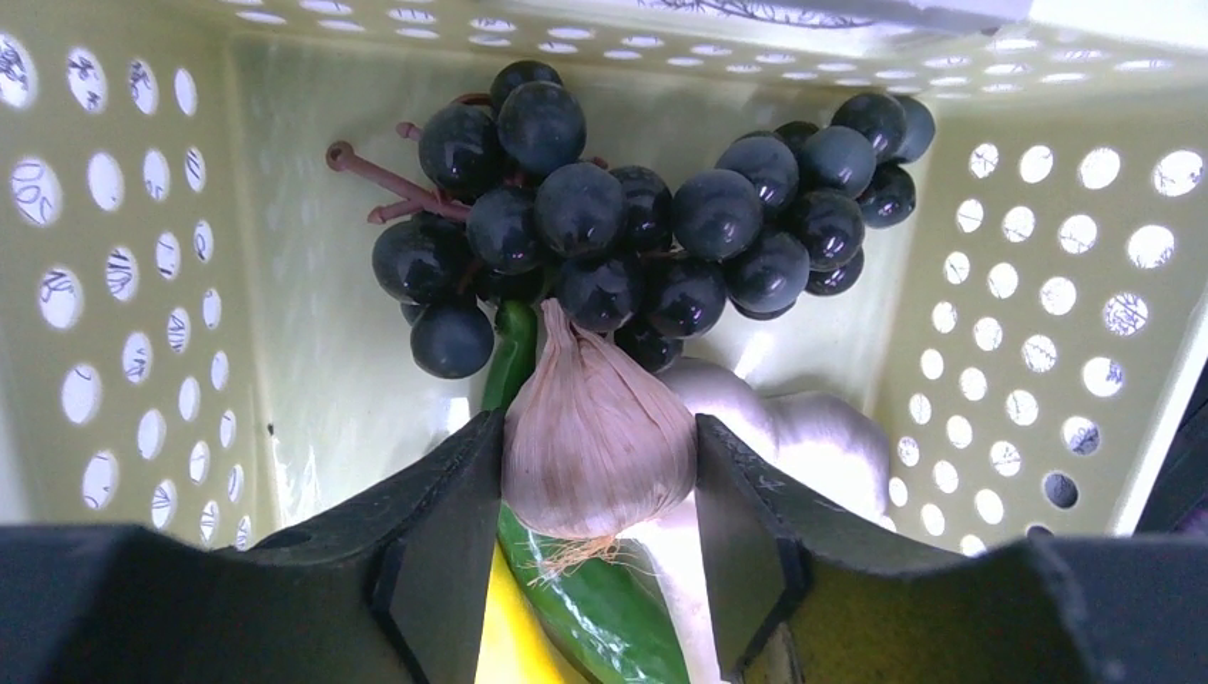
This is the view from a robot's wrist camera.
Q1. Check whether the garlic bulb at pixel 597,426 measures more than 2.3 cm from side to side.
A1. Yep

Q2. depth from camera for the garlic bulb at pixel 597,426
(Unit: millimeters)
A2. Around 127 mm

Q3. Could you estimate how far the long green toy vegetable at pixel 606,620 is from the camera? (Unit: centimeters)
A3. Around 17.0 cm

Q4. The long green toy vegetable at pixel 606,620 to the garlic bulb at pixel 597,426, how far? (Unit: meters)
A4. Around 0.074 m

